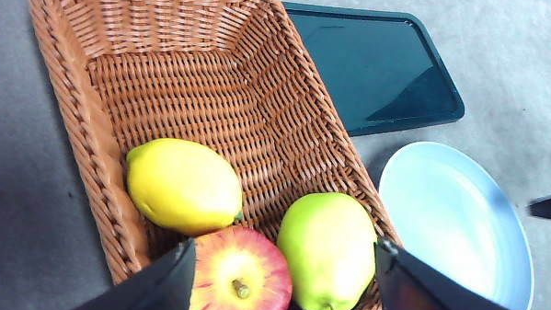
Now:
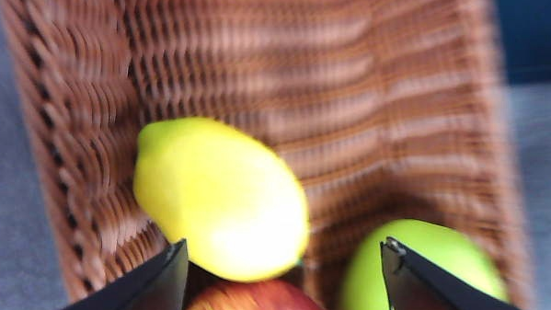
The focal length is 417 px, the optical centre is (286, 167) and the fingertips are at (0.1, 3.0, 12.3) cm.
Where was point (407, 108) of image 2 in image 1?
[295, 139]
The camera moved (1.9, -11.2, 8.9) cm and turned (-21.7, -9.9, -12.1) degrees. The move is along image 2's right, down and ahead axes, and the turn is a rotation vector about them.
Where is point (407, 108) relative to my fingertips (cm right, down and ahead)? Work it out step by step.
Same point in image 1: (295, 139)
Lens distortion: small
Without the rotation = (295, 139) rotated by (21.7, 9.9, 12.1) degrees = (398, -23)
Shift in y = -23 - 108 = -131 px
Pixels from centre = -23 - 167 = -190 px
Depth = (focal length × move down - pixels from centre × move ahead) / shift = (417 × (-11.2) - (-190) × 8.9) / (-131) = (-4670.4 - (-1691)) / (-131) = -2979.4 / (-131) = 22.7 cm
Right of the camera = (x - centre x) × depth / focal length = (407 - 286) × 22.7 / 417 = 6.6 cm
Down from the camera = (y - centre y) × depth / focal length = (108 - 167) × 22.7 / 417 = -3.2 cm
From the fingertips = (right, down, depth) - fingertips = (6.6, -3.2, 22.7) - (0.1, 3.0, 12.3) = (6.5, -6.2, 10.4) cm
Between the fingers? no
